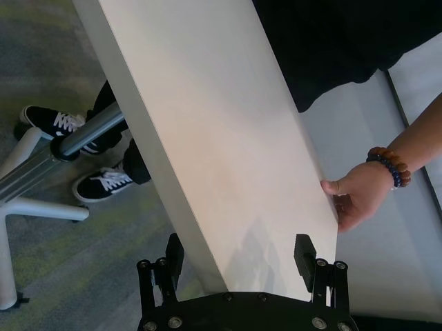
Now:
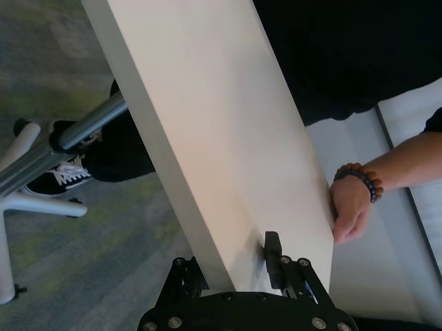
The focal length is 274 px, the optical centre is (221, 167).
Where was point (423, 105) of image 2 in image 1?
out of view
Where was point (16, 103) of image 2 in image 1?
[45, 106]
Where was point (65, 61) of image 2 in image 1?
[88, 64]
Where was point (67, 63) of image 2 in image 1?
[90, 65]
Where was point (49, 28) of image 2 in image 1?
[73, 32]
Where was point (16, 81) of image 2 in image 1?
[44, 84]
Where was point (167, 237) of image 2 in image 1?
hidden
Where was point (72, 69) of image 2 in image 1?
[94, 71]
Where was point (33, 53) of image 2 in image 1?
[59, 57]
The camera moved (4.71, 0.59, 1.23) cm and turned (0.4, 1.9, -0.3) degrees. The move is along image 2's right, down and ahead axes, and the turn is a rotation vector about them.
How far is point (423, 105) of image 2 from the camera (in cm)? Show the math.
In image 1: out of view, so can't triangulate
Depth: about 101.8 cm
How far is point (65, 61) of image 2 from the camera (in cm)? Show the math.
In image 1: (88, 64)
Lens distortion: small
Corrected for the turn = (88, 64) rotated by (-0.4, -1.9, 0.3) degrees = (78, 64)
Disparity in x = 78 - 65 = 13 px
Pixels from centre = 78 - 221 = -143 px
Depth = (focal length * move right - pixels from centre * move ahead) / disparity = (274 * 4.71 - (-143) * 1.23) / 13 = (1290.54 - (-175.89)) / 13 = 1466.43 / 13 = 112.8 cm
